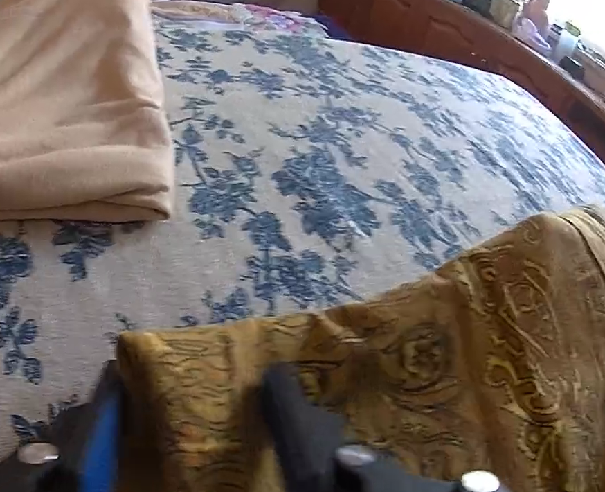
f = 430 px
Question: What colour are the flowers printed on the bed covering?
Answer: The printed flowers are blue.

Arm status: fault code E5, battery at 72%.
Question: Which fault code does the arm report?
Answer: Fault code E5

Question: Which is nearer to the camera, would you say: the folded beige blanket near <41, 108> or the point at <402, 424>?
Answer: point at <402, 424>

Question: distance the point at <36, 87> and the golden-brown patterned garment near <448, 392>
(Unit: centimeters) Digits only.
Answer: 20.8

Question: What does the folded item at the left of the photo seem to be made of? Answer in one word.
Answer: Fabric

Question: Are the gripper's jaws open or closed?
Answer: The gripper's jaws are open.

